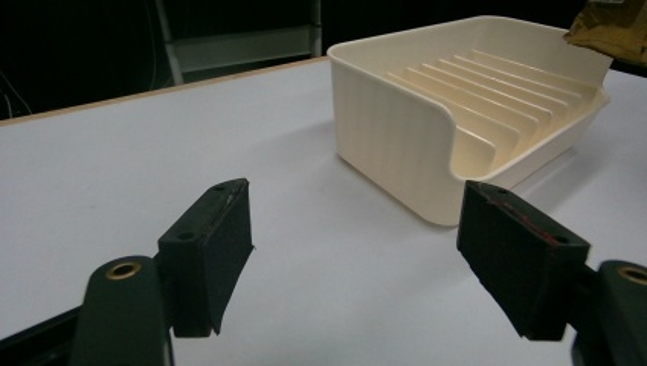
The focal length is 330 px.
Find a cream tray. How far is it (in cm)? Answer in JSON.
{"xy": [389, 130], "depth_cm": 22.4}
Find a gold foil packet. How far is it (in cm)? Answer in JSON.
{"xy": [608, 31], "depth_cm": 24.1}
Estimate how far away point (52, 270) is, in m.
0.203
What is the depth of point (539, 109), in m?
0.246
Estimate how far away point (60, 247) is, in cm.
21.6
